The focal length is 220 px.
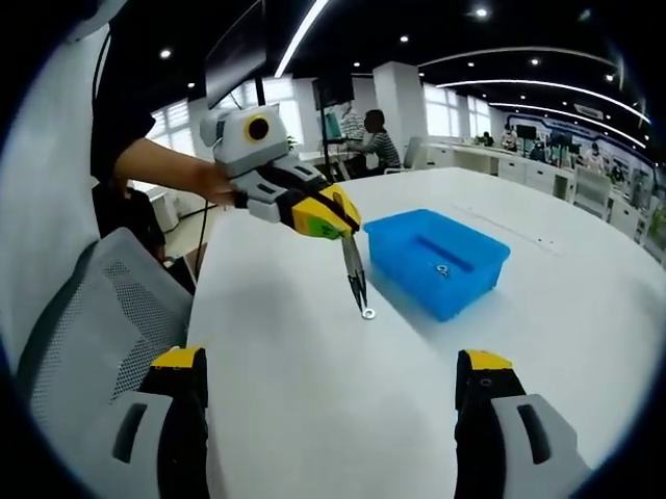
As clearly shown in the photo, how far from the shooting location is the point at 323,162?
6.953ft

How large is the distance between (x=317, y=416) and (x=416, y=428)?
7.4 cm

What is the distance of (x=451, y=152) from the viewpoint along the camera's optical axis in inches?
99.30

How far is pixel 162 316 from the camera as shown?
21.8 centimetres

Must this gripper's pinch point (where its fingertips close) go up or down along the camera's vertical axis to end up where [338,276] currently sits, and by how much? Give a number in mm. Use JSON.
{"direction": "up", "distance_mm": 32}

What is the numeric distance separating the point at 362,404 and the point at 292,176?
213 millimetres

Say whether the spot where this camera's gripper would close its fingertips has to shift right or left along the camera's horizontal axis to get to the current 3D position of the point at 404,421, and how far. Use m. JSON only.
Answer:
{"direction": "right", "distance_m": 0.046}

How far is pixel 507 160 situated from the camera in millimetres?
1743

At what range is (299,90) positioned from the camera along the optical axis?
354.0 centimetres

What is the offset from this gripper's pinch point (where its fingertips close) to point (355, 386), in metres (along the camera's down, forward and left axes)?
(0.044, 0.027, -0.013)

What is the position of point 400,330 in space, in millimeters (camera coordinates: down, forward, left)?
(74, 198, -64)

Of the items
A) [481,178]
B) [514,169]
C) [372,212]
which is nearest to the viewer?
[372,212]

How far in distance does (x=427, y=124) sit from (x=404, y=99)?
2.532ft

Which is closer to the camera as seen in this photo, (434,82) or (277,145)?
(277,145)

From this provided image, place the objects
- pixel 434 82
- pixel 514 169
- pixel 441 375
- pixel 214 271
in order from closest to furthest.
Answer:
pixel 441 375 → pixel 214 271 → pixel 514 169 → pixel 434 82

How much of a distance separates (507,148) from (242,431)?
222.26 inches

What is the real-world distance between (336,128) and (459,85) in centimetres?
511.4

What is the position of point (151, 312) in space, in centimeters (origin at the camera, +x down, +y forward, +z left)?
(7.6, 20.3, 23.5)

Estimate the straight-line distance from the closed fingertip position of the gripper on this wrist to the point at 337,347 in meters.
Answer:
0.07

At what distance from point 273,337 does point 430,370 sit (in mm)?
153

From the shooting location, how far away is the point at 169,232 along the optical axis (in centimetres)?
320.6

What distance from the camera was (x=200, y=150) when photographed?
11.123 ft

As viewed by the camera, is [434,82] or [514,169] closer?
[514,169]

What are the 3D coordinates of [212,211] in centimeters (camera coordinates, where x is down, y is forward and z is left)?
(-80.6, 371.2, 232.8)

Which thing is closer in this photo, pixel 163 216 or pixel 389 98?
pixel 163 216

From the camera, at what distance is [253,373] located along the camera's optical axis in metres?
0.17

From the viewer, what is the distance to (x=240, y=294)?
276 mm
